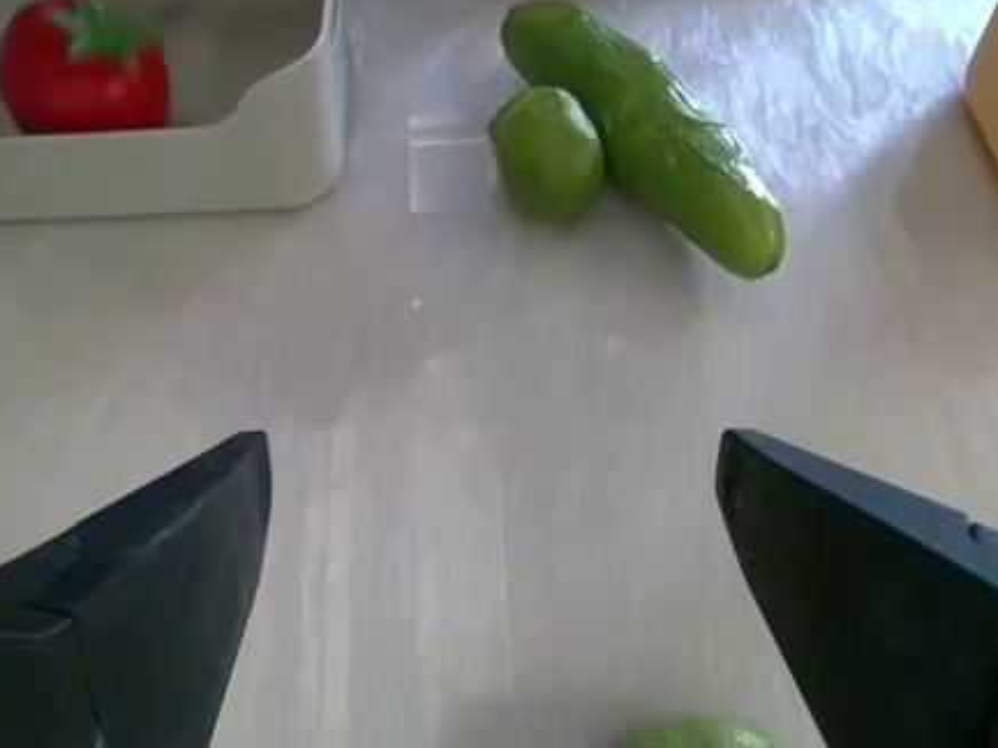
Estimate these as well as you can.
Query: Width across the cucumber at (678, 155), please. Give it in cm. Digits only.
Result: 4.2
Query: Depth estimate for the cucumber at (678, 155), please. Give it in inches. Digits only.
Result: 11.4
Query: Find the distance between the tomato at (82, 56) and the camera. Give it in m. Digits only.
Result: 0.300
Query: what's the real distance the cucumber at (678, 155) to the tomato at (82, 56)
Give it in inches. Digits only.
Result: 9.5
